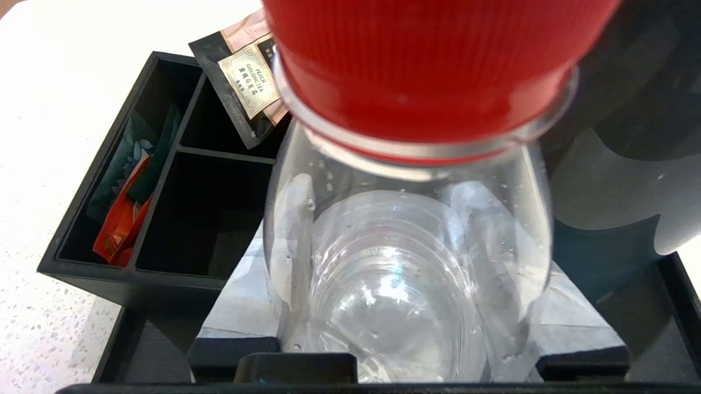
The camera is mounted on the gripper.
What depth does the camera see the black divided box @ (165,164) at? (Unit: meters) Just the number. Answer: 0.214
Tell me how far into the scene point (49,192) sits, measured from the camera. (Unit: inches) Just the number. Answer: 13.2
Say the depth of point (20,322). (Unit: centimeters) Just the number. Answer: 26.4
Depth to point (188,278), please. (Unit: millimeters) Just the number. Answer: 183
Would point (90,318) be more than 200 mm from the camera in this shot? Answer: yes
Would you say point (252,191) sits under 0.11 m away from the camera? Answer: no
